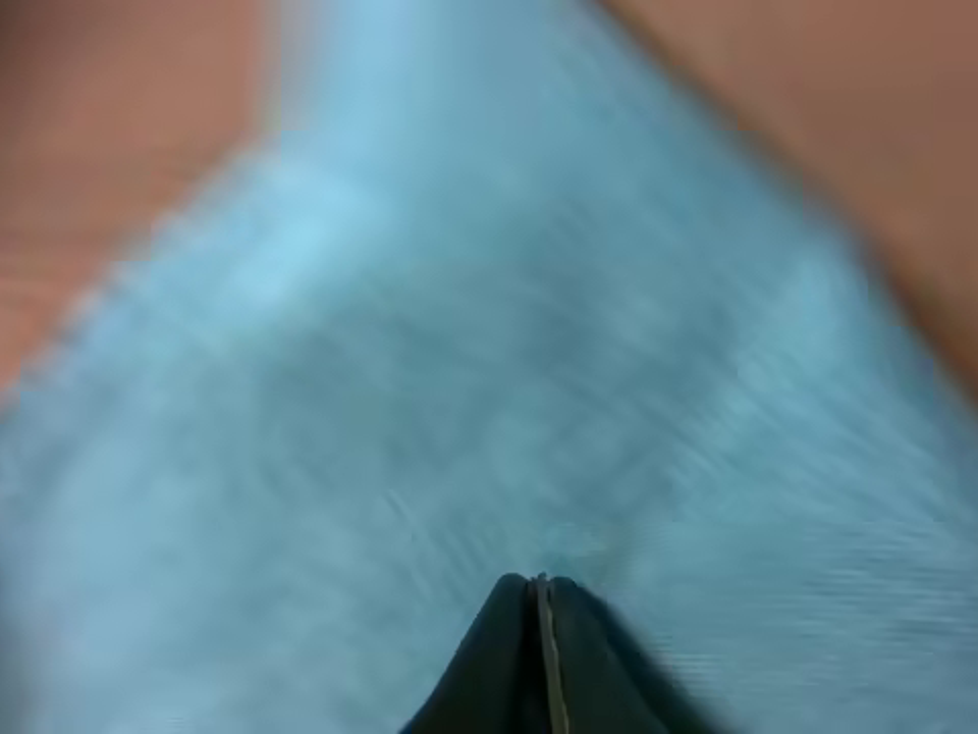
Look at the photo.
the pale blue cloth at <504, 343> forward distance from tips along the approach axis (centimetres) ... 8
